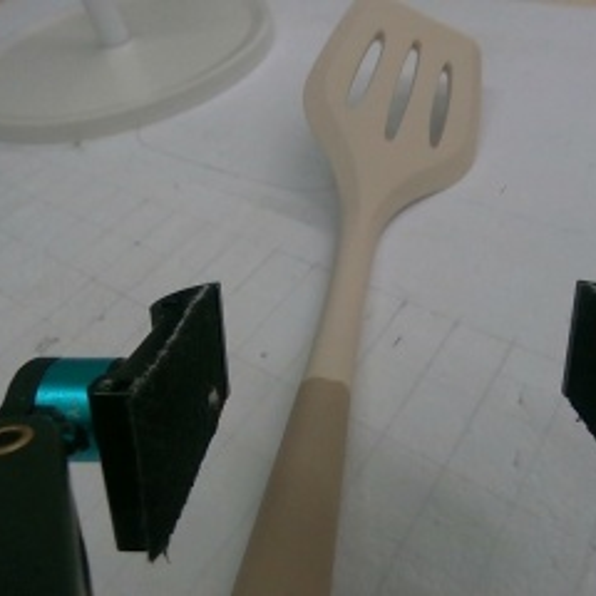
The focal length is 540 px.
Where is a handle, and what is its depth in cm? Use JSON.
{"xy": [286, 564], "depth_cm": 13.3}
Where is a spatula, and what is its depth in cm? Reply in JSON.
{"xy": [425, 155], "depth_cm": 22.6}
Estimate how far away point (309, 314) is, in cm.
19.1
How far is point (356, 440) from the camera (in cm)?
15.6
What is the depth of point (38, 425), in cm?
6.7
